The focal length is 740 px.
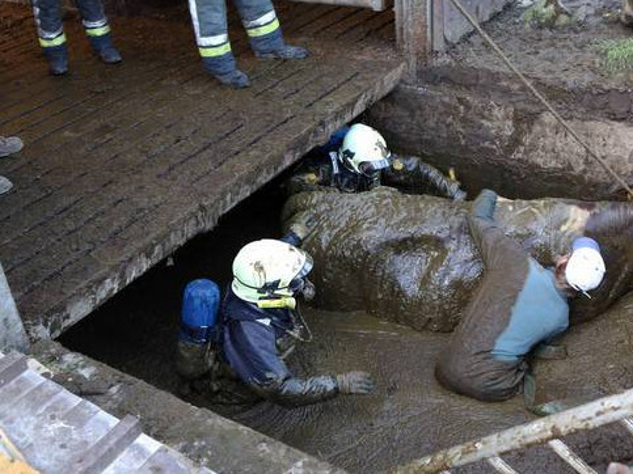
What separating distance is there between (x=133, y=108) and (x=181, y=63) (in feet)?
2.84

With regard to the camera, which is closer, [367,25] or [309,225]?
[309,225]

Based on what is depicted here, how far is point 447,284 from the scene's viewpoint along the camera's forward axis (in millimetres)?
4529

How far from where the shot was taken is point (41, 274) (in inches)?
154

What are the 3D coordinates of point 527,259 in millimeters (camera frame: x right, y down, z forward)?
(1169, 127, 4055)

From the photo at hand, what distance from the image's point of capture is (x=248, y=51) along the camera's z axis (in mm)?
6366

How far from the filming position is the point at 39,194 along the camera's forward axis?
457cm

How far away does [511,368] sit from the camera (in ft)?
13.3

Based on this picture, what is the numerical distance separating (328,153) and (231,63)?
1010 millimetres

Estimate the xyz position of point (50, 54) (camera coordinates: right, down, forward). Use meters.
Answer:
(-2.14, -1.48, 6.12)

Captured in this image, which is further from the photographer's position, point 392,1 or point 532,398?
point 392,1

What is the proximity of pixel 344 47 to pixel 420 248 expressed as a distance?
2.46 metres

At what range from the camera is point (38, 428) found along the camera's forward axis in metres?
1.97

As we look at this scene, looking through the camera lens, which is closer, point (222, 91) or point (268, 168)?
point (268, 168)

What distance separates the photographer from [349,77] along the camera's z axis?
228 inches

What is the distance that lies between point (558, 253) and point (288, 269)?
1684 millimetres

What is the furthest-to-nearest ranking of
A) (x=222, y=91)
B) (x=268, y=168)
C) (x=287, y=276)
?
(x=222, y=91), (x=268, y=168), (x=287, y=276)

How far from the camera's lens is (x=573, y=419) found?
2.11 m

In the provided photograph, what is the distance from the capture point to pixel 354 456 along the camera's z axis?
13.1 ft

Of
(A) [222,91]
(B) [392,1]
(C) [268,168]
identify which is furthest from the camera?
(B) [392,1]

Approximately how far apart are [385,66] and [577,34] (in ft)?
5.34

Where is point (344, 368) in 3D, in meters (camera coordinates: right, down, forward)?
(0.17, 0.82, 4.61)

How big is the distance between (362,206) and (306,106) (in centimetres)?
105
